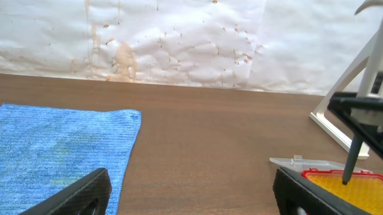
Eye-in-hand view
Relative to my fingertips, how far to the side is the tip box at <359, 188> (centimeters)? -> right by 22.2 cm
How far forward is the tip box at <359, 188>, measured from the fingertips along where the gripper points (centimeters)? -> about 12.6 cm
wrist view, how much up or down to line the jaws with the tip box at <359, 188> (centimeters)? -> down by 13.6 cm
